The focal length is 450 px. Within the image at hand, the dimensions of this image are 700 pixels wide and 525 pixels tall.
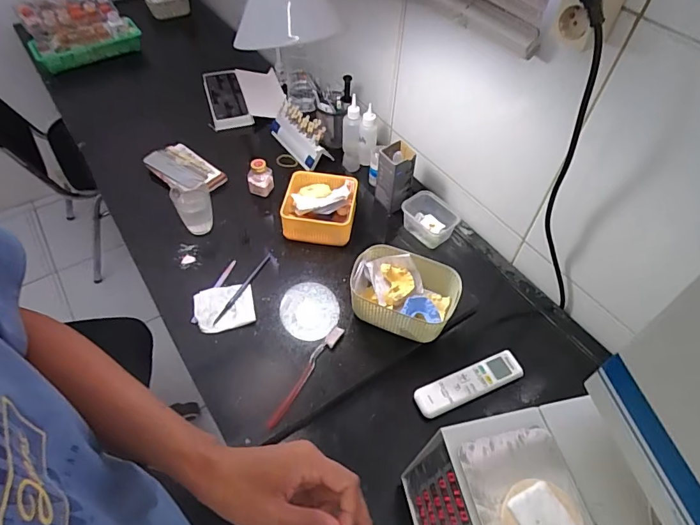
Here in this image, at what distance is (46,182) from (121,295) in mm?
529

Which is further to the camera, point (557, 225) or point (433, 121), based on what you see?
point (433, 121)

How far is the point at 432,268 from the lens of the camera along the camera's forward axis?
0.76 meters

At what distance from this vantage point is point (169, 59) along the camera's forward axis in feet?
4.60

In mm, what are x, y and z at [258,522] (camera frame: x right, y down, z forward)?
(-71, 201, 349)

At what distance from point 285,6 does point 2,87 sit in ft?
4.47

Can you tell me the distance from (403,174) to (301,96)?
0.45 m

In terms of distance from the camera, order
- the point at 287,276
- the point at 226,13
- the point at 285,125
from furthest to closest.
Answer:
1. the point at 226,13
2. the point at 285,125
3. the point at 287,276

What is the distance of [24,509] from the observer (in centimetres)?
25.1

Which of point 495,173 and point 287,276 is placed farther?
point 495,173

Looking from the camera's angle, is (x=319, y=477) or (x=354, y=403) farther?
(x=354, y=403)

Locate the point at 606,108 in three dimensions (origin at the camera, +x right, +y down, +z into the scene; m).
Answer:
(0.347, -0.209, 0.611)

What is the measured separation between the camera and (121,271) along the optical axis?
170.3 cm

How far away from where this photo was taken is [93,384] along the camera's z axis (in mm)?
390

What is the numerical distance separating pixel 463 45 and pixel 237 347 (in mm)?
738

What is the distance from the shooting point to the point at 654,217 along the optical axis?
0.65m

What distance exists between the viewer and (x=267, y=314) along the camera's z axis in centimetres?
78.2

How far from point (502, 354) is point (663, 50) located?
47.1 centimetres

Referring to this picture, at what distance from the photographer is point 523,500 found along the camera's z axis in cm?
40.2

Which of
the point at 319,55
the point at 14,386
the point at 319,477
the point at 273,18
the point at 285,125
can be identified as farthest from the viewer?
the point at 319,55

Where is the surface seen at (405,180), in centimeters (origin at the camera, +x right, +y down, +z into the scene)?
(11.3, -16.6, 91.5)

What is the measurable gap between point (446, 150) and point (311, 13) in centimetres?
74.6

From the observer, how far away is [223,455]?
38.1cm
